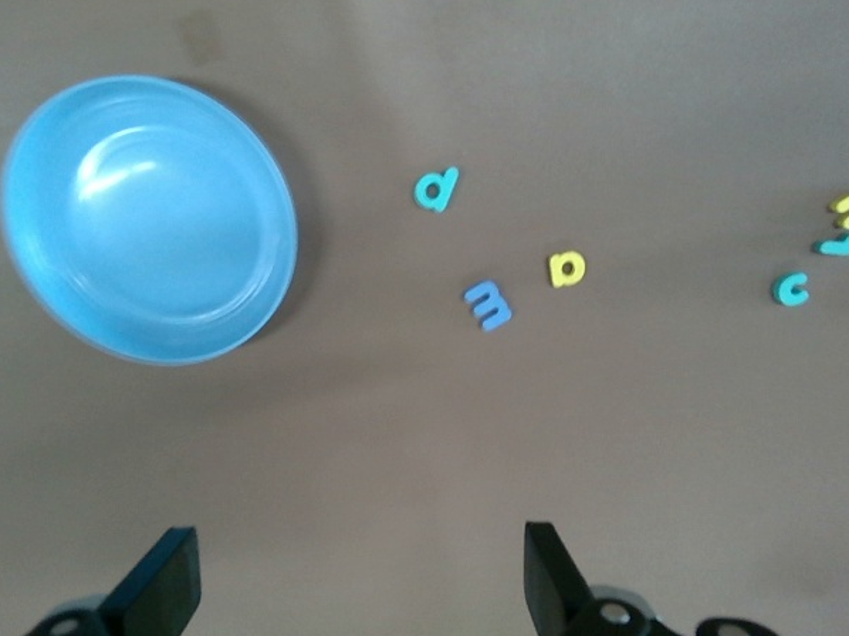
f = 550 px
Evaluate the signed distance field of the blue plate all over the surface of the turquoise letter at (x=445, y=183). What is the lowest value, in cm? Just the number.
9

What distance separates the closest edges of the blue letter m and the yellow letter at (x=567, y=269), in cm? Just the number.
4

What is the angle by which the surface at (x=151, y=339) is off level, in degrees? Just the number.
34

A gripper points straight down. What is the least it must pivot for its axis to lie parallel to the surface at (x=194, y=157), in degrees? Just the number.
87

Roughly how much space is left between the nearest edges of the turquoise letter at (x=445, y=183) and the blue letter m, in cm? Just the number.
6

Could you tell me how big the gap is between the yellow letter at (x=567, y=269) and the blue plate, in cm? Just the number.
18

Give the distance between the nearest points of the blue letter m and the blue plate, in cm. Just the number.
13

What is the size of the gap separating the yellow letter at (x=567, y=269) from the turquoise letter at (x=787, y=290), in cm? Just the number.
15

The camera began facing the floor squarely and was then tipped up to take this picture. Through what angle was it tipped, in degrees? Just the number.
20

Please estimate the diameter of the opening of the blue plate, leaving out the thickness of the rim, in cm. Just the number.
19

